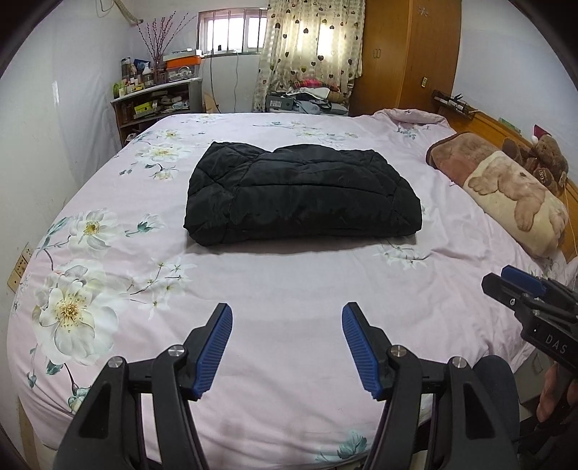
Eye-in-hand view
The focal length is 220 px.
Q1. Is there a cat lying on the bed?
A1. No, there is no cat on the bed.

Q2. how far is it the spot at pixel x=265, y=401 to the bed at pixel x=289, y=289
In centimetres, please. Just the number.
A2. 17

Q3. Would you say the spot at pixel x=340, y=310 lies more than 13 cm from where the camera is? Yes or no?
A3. yes

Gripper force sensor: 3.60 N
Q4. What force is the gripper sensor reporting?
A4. 3.60 N

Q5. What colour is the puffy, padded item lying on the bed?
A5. Black

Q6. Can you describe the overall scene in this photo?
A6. The photo shows a bedroom with a large bed covered in a pale sheet with a floral pattern, and a dark padded item lying across it. A low shelf with assorted items, a window and a patterned curtain are in the background, with wooden furniture towards the right. Black gripper parts reach in from the bottom and right edges.

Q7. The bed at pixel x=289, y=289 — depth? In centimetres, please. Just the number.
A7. 33

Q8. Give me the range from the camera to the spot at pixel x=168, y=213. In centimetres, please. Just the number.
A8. 42

